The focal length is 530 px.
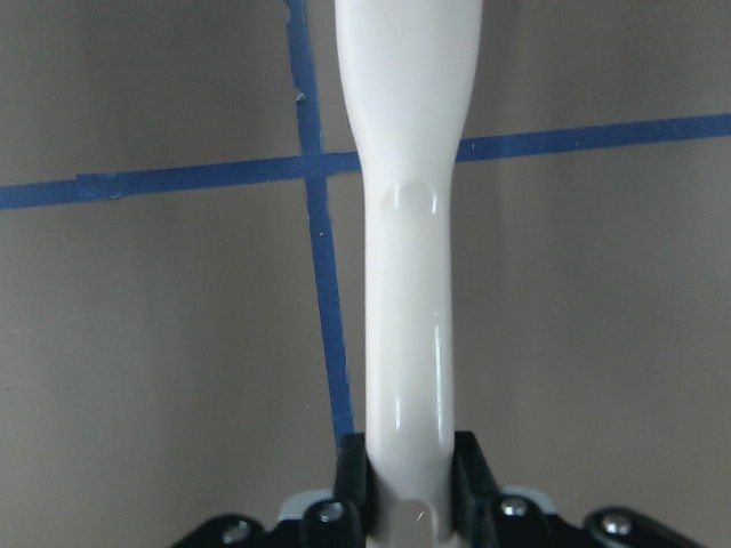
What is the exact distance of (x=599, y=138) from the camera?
23.8cm

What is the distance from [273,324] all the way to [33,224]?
0.113 meters

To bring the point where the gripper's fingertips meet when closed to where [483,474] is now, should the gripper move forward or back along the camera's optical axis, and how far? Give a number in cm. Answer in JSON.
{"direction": "back", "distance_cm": 2.8}

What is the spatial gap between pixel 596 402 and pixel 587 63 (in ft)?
0.528

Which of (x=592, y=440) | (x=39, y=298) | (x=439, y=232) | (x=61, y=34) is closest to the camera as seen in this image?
(x=439, y=232)

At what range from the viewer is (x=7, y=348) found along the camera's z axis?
0.785 feet

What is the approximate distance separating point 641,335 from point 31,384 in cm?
29.0

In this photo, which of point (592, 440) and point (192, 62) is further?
point (592, 440)

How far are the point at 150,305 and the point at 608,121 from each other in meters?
0.223

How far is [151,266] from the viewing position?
236mm

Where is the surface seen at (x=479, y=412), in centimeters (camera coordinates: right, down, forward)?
(5.2, 7.0, 25.9)

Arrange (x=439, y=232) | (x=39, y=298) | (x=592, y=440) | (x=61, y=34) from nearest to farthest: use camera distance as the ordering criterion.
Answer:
(x=439, y=232)
(x=61, y=34)
(x=39, y=298)
(x=592, y=440)

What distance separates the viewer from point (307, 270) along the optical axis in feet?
0.789

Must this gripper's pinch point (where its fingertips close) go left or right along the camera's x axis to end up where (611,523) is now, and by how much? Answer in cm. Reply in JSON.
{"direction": "right", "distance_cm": 3.7}

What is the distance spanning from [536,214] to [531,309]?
4.6 centimetres

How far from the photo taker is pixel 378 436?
14.5 cm

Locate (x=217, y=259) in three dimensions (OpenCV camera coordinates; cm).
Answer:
(-7.0, -0.5, 23.7)

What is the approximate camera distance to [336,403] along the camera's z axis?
254 mm

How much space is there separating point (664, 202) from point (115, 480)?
0.292 meters

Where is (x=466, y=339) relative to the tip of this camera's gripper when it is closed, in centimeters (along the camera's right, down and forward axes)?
(3.4, -2.7, 9.2)

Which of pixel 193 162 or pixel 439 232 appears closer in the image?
pixel 439 232

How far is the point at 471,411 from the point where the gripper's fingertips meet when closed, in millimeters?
107

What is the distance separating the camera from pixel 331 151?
0.755 feet

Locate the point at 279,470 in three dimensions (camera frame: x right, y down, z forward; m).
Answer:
(-0.046, 0.099, 0.259)

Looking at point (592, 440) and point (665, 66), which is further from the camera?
point (592, 440)

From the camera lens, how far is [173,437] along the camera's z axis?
25.2 centimetres

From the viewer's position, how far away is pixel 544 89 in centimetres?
23.2
